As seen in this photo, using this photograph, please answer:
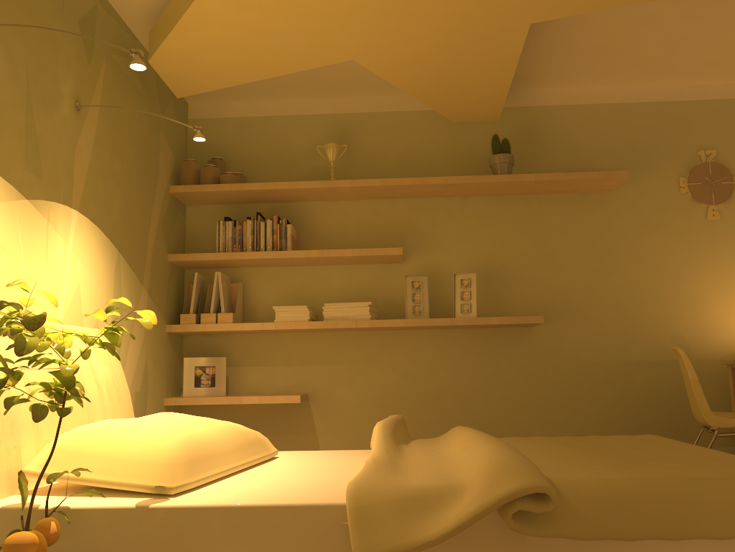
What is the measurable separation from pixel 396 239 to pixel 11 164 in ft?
7.25

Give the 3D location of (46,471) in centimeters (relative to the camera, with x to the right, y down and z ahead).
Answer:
(-88, 53, 174)

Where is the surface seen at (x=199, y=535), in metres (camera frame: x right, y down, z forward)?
(-0.41, 0.63, 1.55)

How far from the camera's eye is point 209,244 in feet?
12.8

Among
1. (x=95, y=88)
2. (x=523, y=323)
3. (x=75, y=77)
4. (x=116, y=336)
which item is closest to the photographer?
(x=116, y=336)

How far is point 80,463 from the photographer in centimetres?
175

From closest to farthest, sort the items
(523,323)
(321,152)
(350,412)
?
(523,323) < (350,412) < (321,152)

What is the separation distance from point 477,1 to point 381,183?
4.13ft

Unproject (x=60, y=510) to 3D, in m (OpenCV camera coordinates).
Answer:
(-0.76, 0.58, 1.57)

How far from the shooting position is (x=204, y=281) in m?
3.88

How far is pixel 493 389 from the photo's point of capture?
12.2ft

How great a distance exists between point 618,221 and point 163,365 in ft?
9.09

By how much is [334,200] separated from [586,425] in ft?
6.50

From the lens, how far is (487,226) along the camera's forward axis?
3851mm

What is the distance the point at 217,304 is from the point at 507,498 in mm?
2572

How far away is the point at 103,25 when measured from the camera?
2859 mm

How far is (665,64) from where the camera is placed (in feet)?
12.0

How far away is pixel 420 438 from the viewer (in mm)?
3688

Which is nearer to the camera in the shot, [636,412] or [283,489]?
[283,489]

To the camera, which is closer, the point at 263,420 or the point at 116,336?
the point at 116,336

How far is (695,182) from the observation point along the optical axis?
3814 millimetres

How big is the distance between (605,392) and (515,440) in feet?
4.87

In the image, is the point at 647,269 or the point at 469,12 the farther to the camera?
the point at 647,269
